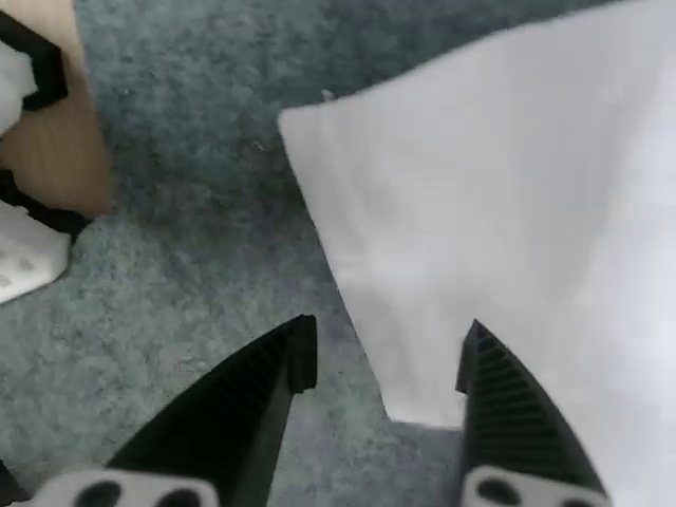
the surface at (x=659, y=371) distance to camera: 184 millimetres
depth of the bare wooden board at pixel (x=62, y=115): 148 millimetres
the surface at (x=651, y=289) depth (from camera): 167 millimetres
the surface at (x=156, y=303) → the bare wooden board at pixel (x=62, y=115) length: 67 millimetres
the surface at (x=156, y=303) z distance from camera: 170 millimetres
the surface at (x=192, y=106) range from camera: 139 millimetres
